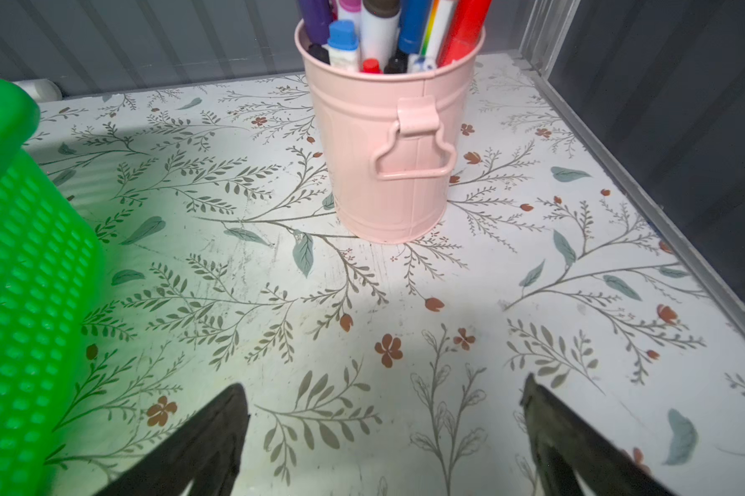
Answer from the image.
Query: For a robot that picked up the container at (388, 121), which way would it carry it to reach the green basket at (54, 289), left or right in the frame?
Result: Left.
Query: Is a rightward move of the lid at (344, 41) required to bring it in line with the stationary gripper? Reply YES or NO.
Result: YES.
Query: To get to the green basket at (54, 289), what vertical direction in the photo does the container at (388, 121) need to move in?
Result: Down.
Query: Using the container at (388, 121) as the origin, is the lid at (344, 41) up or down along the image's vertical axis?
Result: Up.
